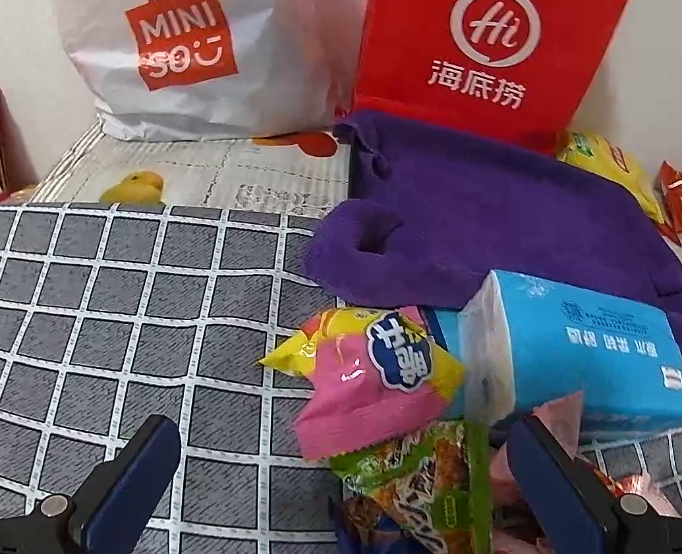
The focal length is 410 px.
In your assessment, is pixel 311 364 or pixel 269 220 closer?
pixel 311 364

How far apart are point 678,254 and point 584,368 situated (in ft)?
1.261

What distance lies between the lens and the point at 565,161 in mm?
400

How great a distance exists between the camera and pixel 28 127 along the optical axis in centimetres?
48.7

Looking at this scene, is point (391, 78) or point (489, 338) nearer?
point (489, 338)

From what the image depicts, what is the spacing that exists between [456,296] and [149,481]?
0.206 metres

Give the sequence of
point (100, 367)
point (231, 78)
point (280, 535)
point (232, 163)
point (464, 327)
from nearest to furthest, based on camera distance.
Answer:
1. point (280, 535)
2. point (100, 367)
3. point (464, 327)
4. point (231, 78)
5. point (232, 163)

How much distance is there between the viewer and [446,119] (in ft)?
1.232

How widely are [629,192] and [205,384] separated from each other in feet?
1.565

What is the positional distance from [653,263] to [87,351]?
48.3cm

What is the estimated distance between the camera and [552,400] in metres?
0.169

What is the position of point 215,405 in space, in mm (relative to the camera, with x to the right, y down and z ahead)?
(-66, 67, 198)

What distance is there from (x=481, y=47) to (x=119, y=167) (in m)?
0.346

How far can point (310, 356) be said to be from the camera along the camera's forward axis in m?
0.184

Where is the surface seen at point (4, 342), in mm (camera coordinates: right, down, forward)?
(-216, 37, 191)

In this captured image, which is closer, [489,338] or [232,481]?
[232,481]

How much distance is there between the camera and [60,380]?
188 millimetres

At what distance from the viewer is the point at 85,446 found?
169mm

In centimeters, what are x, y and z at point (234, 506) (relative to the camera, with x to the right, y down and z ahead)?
(-5.1, 10.9, 16.6)

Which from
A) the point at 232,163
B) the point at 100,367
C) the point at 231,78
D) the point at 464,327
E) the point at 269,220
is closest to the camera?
the point at 100,367

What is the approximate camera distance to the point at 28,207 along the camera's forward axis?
0.242 metres

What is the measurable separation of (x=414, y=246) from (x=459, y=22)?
0.213 meters

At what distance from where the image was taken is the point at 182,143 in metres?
0.356
